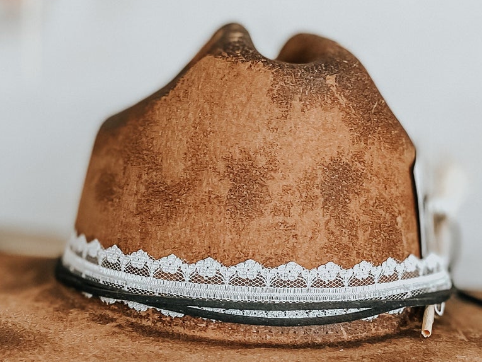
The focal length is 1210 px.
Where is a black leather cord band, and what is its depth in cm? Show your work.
Location: (252, 306)
Edge pixels: (56, 276), (442, 302)
Size in the image = √((442 - 56)² + (302 - 276)²) = 387 px
Actual size ≈ 16.9 cm
Depth = focal length × actual size / size in the image = 1210 × 16.9 / 387 = 52.8 cm
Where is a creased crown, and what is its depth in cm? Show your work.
Location: (258, 163)
Edge pixels: (87, 168), (413, 156)
Size in the image = √((413 - 87)² + (168 - 156)²) = 326 px
Actual size ≈ 14.4 cm
Depth = focal length × actual size / size in the image = 1210 × 14.4 / 326 = 53.4 cm
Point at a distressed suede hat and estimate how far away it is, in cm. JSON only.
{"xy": [250, 274], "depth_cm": 52.1}
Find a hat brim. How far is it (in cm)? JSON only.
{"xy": [237, 360], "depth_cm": 49.9}
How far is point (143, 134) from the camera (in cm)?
54.8
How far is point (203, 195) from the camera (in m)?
0.527
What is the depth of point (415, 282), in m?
0.544
